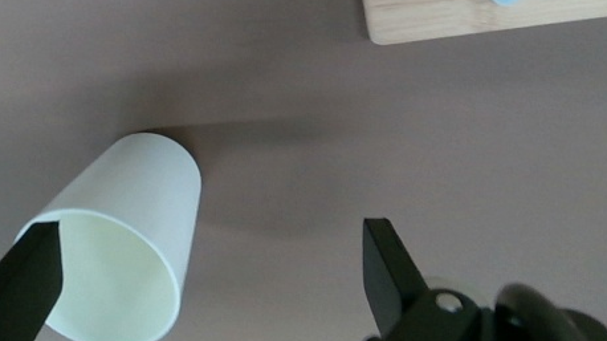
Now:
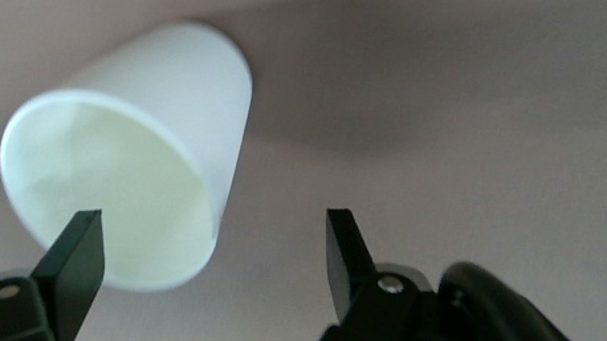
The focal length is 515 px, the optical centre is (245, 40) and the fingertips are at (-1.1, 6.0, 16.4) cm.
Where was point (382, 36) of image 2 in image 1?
[303, 152]
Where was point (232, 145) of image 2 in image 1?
[187, 231]
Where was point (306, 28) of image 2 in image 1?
[244, 142]
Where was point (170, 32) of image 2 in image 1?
[137, 142]
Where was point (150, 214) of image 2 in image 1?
[121, 287]
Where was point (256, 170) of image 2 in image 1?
[206, 248]
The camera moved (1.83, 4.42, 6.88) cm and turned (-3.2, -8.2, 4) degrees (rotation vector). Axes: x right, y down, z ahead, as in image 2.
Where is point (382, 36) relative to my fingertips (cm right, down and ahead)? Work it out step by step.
Same point in image 1: (303, 152)
Lens distortion: small
Without the rotation = (303, 152) rotated by (3.2, 8.2, -4) degrees = (385, 118)
Shift in y = 118 - 36 = 82 px
Pixels from centre = 118 - 40 = 78 px
Depth = (focal length × move down - pixels from centre × move ahead) / shift = (515 × 4.42 - 78 × 6.88) / 82 = (2276.3 - 536.64) / 82 = 1739.66 / 82 = 21.2 cm
Right of the camera = (x - centre x) × depth / focal length = (382 - 245) × 21.2 / 515 = 5.6 cm
Down from the camera = (y - centre y) × depth / focal length = (36 - 40) × 21.2 / 515 = -0.2 cm
From the fingertips = (right, down, depth) - fingertips = (5.6, -0.2, 21.2) - (-1.1, 6.0, 16.4) = (6.7, -6.2, 4.8) cm
Between the fingers? no
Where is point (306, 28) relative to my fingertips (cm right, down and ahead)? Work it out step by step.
Same point in image 1: (244, 142)
Lens distortion: small
Without the rotation = (244, 142) rotated by (3.2, 8.2, -4) degrees = (324, 111)
Shift in y = 111 - 28 = 83 px
Pixels from centre = 111 - 40 = 71 px
Depth = (focal length × move down - pixels from centre × move ahead) / shift = (515 × 4.42 - 71 × 6.88) / 83 = (2276.3 - 488.48) / 83 = 1787.82 / 83 = 21.5 cm
Right of the camera = (x - centre x) × depth / focal length = (306 - 245) × 21.5 / 515 = 2.5 cm
Down from the camera = (y - centre y) × depth / focal length = (28 - 40) × 21.5 / 515 = -0.5 cm
From the fingertips = (right, down, depth) - fingertips = (2.5, -0.5, 21.5) - (-1.1, 6.0, 16.4) = (3.6, -6.5, 5.1) cm
Between the fingers? no
